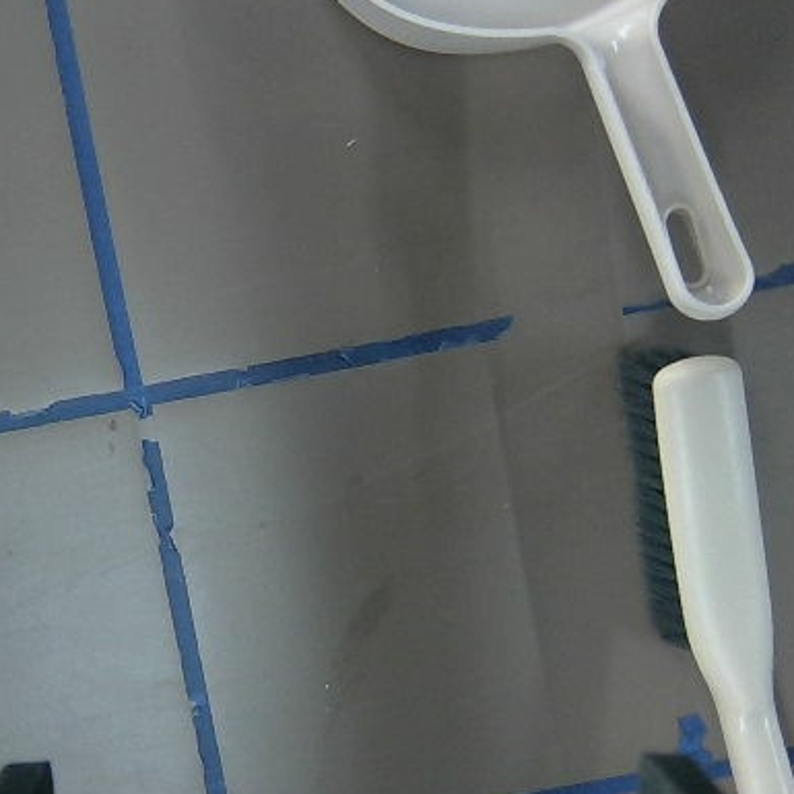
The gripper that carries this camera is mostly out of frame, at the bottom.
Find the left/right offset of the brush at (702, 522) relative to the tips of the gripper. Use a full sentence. To line the gripper up with the brush at (702, 522), it needs to move 17.3 centimetres right.
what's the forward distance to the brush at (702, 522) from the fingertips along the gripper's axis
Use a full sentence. In the pointing direction, the distance still to close between the jaws and the brush at (702, 522) is 25.2 centimetres.
